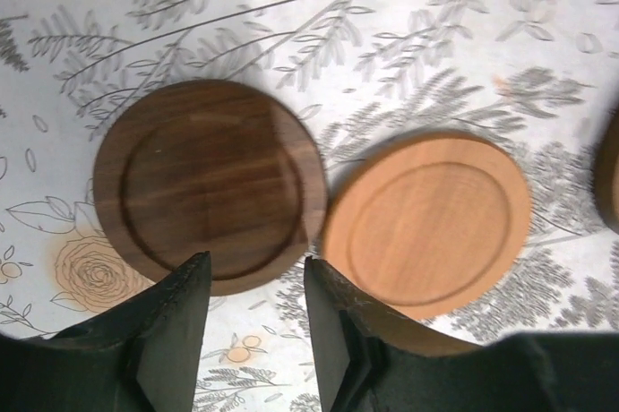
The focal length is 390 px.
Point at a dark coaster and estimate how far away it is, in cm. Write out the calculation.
Position in the image: (209, 179)
Edges: (97, 156), (324, 214)
Size in pixels = sqrt((324 - 97)^2 + (214 - 156)^2) = 234 px
Actual size ≈ 8.9 cm
Distance from the camera = focal length * actual size / size in pixels = 390 * 8.9 / 234 = 14.8 cm
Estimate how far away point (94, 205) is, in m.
0.153
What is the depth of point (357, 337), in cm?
7.3
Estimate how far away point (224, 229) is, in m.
0.155
